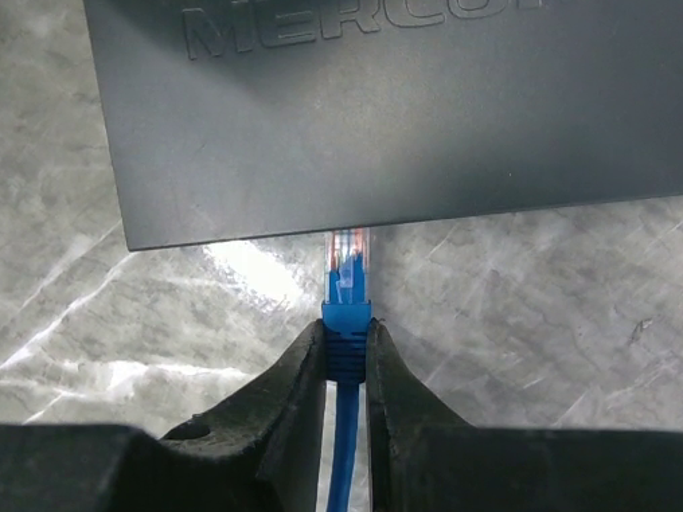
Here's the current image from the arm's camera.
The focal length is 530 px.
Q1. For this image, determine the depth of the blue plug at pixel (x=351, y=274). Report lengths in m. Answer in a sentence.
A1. The camera is separated from the blue plug at pixel (x=351, y=274) by 0.136 metres.

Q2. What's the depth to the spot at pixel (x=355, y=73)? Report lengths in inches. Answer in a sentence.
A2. Seen from the camera, the spot at pixel (x=355, y=73) lies at a depth of 4.8 inches.

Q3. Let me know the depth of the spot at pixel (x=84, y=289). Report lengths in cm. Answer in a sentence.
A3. The distance between the lens and the spot at pixel (x=84, y=289) is 17.2 centimetres.

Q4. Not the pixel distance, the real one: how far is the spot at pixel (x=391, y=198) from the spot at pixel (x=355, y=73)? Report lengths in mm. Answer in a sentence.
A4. Taking depth into account, the spot at pixel (x=391, y=198) and the spot at pixel (x=355, y=73) are 30 millimetres apart.

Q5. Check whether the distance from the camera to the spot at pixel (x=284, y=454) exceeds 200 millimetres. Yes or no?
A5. no

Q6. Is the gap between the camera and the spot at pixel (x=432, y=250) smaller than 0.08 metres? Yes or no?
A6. no

